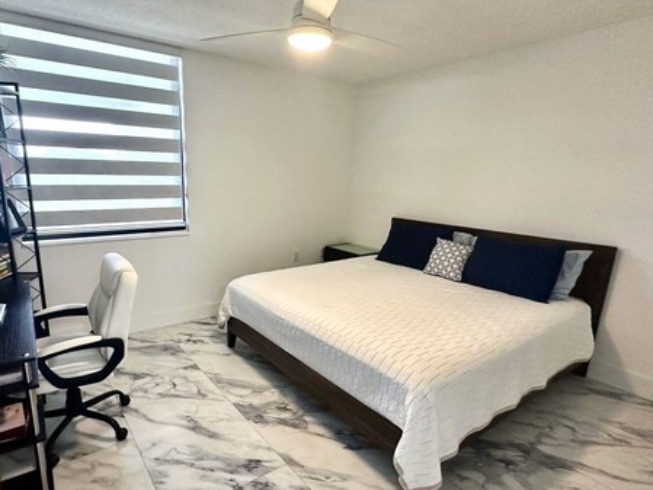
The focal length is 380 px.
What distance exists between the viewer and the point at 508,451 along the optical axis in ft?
7.07

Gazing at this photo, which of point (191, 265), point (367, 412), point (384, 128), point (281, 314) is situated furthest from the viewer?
point (384, 128)

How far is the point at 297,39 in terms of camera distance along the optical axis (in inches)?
81.5

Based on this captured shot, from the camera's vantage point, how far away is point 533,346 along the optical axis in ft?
7.40

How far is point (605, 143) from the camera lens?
294cm

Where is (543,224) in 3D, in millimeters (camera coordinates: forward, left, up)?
(3259, -1662, 144)

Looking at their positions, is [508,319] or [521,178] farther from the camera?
[521,178]

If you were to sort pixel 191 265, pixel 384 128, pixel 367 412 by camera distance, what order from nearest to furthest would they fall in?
pixel 367 412 → pixel 191 265 → pixel 384 128

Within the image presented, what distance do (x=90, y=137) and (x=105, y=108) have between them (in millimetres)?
264

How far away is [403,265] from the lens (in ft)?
12.1

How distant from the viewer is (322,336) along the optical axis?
2119 millimetres

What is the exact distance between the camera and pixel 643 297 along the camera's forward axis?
285 centimetres

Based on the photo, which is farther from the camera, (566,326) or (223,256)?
(223,256)

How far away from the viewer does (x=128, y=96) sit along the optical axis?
301 cm

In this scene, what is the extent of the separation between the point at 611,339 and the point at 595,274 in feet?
1.59

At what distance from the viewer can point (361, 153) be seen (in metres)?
4.60

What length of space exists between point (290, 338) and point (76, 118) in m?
2.34

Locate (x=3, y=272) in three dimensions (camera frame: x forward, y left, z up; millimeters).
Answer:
(2154, 2043, -174)

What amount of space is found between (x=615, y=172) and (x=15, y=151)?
420 cm

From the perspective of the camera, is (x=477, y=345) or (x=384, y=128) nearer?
(x=477, y=345)

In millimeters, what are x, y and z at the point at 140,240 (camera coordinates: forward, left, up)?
(3145, 1639, 34)

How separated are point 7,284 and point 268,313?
162cm

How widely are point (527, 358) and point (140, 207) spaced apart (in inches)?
120
